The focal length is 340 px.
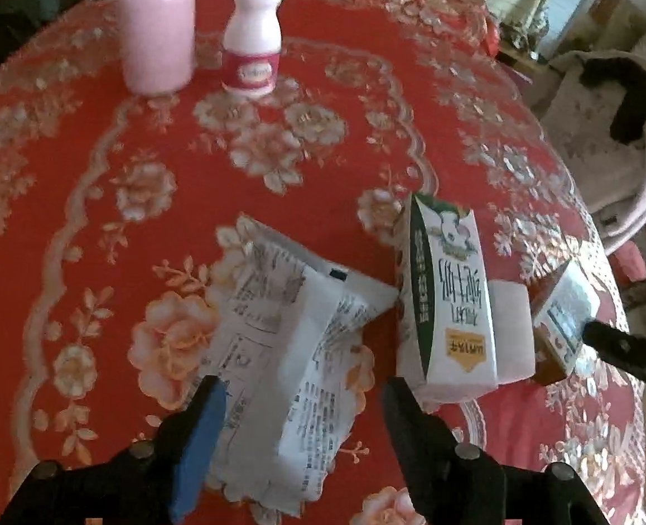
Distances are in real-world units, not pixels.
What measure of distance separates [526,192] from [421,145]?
129 millimetres

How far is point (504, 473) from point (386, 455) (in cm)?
11.0

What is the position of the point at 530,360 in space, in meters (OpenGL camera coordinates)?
(0.119, -0.051, -0.165)

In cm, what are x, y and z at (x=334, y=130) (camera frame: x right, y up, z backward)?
(1.1, 11.2, -27.8)

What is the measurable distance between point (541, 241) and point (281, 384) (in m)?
0.278

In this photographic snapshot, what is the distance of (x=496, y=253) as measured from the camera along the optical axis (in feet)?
0.829

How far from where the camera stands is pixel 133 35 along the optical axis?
202 mm

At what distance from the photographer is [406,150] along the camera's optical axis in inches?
11.29

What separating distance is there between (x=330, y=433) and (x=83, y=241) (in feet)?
0.603

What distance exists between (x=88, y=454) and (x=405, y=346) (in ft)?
0.573

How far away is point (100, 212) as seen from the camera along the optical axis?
0.191m

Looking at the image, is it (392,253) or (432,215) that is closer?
(432,215)

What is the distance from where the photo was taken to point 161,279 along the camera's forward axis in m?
0.180

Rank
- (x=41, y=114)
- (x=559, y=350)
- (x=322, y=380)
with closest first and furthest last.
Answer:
(x=322, y=380) < (x=559, y=350) < (x=41, y=114)

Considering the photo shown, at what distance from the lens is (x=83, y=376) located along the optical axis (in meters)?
0.142

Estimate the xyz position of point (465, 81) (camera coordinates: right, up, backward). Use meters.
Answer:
(0.209, 0.270, -0.423)

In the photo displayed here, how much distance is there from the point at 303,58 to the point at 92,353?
351 millimetres

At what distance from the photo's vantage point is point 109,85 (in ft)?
0.859

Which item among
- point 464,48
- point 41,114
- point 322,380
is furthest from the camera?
point 464,48

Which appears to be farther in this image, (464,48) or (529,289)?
(464,48)

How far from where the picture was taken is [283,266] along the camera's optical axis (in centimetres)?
16.5

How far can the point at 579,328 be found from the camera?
20.4cm

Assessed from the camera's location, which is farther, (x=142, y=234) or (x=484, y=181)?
(x=484, y=181)
